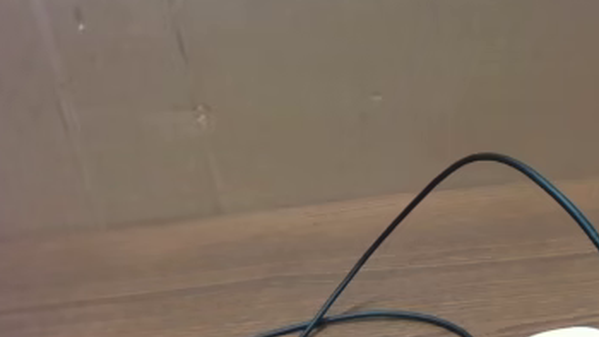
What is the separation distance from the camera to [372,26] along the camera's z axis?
577 millimetres

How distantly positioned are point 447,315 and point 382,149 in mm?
252

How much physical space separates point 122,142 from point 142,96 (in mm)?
60

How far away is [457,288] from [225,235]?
0.880 feet

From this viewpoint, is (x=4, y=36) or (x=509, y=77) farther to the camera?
(x=4, y=36)

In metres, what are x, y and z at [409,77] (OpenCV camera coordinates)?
(0.119, -0.096, 0.589)

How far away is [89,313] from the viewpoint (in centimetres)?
50.2

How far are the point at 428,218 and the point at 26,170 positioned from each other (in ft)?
1.496

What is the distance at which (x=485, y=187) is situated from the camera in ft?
1.979

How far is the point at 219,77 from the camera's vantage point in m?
0.614

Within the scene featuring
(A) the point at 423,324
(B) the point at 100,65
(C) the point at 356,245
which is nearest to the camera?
(A) the point at 423,324

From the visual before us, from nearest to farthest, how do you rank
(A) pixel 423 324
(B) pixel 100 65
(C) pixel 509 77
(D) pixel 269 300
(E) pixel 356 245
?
(A) pixel 423 324
(D) pixel 269 300
(E) pixel 356 245
(C) pixel 509 77
(B) pixel 100 65

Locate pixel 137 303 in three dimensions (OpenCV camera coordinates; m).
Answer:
(-0.141, 0.120, 0.505)

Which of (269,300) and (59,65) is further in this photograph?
(59,65)

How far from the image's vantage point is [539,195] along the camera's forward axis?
1.842 feet

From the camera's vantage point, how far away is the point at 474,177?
0.610m

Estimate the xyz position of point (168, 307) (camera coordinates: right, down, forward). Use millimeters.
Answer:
(-111, 120, 489)

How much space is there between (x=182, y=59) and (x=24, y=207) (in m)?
0.266

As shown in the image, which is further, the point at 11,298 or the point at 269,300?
the point at 11,298

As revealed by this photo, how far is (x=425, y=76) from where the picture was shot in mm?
586

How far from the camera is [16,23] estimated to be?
2.039ft

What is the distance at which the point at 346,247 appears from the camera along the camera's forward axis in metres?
0.532

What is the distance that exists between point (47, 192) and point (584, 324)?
1.932 feet
